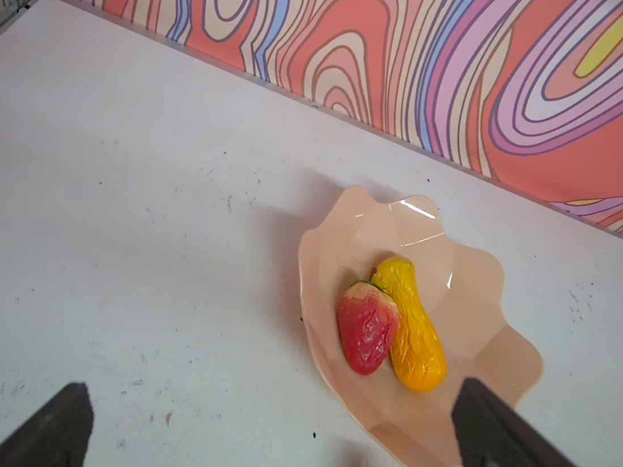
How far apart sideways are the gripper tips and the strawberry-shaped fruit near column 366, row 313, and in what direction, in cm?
Lining my fingers up with the strawberry-shaped fruit near column 366, row 313 takes a sideways move of 9.4 centimeters to the right.
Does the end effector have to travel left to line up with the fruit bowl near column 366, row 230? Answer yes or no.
No.
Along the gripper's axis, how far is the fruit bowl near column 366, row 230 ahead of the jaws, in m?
Along the tool axis, the fruit bowl near column 366, row 230 sits beyond the tool tip by 0.296 meters.
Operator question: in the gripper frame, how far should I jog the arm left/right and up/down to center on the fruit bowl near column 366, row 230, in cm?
The alignment correction needed for the fruit bowl near column 366, row 230 in the end effector's frame is 11.7 centimeters to the right and 13.9 centimeters down.
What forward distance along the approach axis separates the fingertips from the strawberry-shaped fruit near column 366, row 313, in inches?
Only counting the approach direction, the strawberry-shaped fruit near column 366, row 313 is forward of the fingertip plane by 7.7 inches.
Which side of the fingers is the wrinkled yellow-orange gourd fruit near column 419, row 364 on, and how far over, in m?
The arm's lateral step to align the jaws with the wrinkled yellow-orange gourd fruit near column 419, row 364 is 0.141 meters to the right.
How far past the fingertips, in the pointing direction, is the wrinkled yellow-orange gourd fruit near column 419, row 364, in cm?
Looking down the gripper's axis, the fingertips are behind the wrinkled yellow-orange gourd fruit near column 419, row 364 by 17.7 centimeters.
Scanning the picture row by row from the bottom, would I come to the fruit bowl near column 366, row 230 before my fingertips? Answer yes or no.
No.
